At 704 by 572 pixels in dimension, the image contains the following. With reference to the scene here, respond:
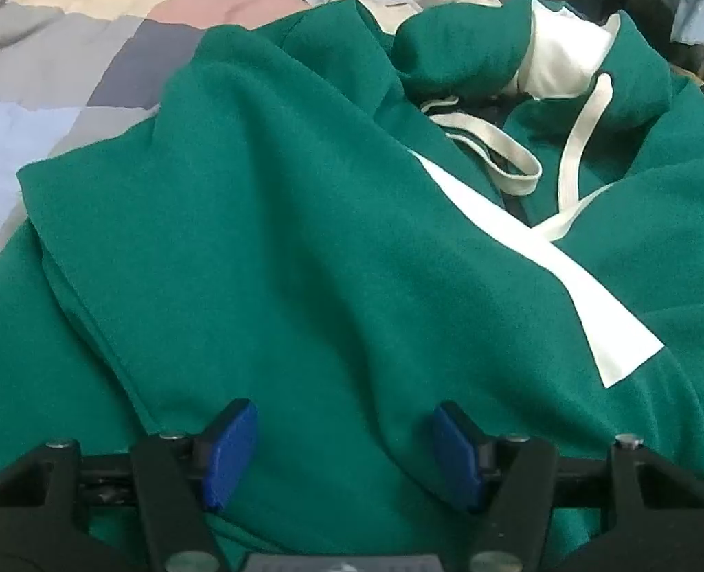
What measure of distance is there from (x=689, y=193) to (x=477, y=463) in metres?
0.29

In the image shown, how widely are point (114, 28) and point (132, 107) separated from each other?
16.2cm

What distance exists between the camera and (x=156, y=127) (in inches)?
8.64

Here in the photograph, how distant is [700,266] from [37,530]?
1.061 feet

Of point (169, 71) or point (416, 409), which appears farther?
point (169, 71)

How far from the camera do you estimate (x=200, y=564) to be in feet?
0.20

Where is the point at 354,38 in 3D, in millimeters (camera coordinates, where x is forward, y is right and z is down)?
(331, 2, -175)

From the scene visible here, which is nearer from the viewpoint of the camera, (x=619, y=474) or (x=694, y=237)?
(x=619, y=474)

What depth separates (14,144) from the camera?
0.918 ft

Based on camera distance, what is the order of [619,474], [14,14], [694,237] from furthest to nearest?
[14,14], [694,237], [619,474]

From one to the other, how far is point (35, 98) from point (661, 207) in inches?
17.81

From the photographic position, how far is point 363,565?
6.3cm

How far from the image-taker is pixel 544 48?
36.4 centimetres

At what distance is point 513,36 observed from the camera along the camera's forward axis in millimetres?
365

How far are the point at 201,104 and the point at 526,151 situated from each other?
0.22 m

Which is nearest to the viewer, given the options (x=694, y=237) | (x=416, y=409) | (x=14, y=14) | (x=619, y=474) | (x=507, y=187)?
(x=619, y=474)

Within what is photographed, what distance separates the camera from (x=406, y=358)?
0.16m

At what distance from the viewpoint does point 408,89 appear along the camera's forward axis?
1.200ft

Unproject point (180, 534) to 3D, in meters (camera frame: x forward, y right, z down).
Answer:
(0.068, -0.026, 0.038)

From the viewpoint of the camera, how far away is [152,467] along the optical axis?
0.09 metres

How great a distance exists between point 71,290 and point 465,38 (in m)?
0.34

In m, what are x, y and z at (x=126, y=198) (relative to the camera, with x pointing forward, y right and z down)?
(0.187, -0.089, -0.035)

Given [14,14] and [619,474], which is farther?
[14,14]
